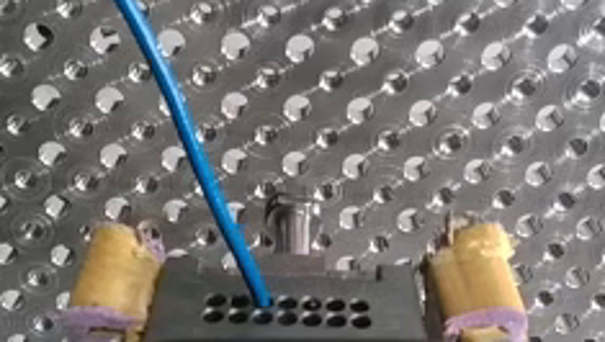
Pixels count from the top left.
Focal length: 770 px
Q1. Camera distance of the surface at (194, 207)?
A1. 265 mm

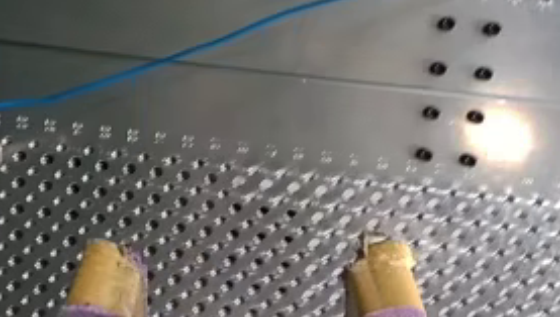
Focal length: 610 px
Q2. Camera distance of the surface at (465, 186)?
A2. 438 mm

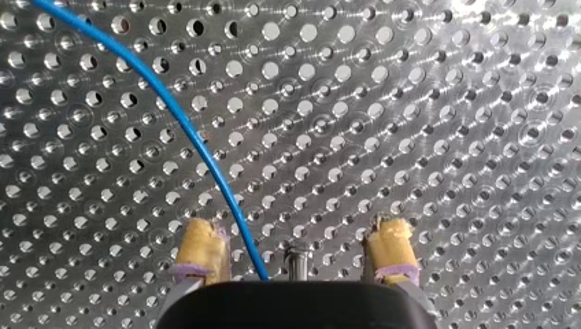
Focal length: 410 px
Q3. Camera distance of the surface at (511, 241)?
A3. 265 mm

